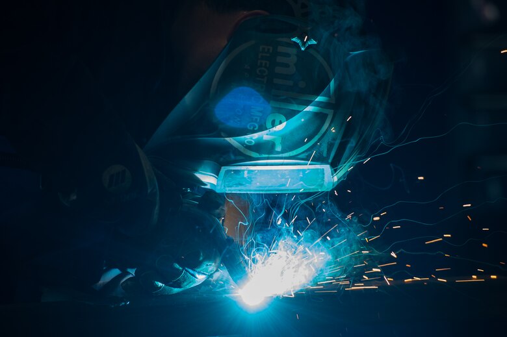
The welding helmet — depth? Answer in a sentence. I'd say 23.5 inches.
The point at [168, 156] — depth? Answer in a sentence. I'd say 23.5 inches.
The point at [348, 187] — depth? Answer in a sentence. I'd say 33.3 inches.
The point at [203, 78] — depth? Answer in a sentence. I'd say 22.8 inches.
